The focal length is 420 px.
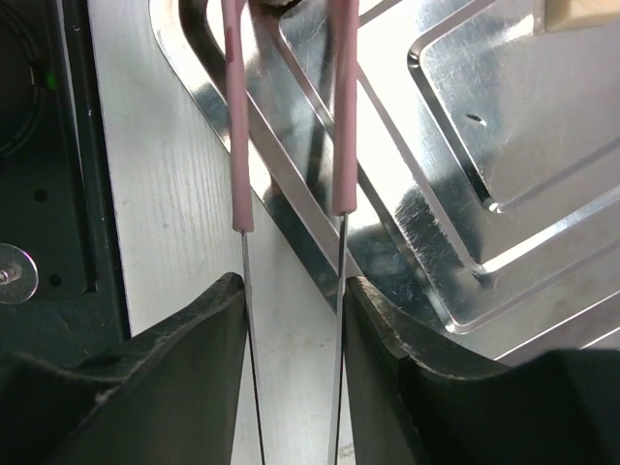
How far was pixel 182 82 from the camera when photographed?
0.18m

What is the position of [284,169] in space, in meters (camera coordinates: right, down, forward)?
(-0.012, -0.029, 0.191)

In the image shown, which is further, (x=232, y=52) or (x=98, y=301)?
(x=98, y=301)

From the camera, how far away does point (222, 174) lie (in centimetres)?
19.4

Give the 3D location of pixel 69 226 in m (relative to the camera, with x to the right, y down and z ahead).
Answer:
(-0.110, -0.003, 0.188)

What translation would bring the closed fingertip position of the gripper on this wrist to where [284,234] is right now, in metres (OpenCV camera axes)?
(-0.006, -0.017, 0.042)

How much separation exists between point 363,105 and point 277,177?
0.165ft

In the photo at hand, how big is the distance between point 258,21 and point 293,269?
0.369ft

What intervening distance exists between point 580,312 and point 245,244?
0.17 meters

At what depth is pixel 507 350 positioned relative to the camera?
0.21 m

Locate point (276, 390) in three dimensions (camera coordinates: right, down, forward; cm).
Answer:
(-1.7, 8.2, 21.8)

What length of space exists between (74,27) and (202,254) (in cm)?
11.2

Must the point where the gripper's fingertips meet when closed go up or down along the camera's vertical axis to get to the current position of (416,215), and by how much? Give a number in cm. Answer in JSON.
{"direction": "up", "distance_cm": 2.6}

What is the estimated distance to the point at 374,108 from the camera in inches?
7.41

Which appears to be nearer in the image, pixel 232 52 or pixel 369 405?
pixel 369 405

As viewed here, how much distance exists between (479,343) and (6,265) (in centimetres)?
23.2

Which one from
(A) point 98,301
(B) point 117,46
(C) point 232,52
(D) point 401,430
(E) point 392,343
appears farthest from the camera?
(A) point 98,301

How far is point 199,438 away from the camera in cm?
7.6

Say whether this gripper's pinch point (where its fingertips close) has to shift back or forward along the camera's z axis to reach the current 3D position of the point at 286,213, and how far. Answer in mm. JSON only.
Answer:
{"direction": "forward", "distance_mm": 41}

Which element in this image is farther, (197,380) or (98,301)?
(98,301)

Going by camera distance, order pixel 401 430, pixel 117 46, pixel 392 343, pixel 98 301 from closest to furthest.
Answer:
1. pixel 401 430
2. pixel 392 343
3. pixel 117 46
4. pixel 98 301

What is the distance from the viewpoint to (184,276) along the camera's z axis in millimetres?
204

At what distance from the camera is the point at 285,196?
0.625 feet

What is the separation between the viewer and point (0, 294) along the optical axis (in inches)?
7.67

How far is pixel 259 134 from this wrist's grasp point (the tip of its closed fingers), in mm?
75

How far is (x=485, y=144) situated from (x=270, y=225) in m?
0.10

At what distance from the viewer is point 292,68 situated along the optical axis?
18.4cm
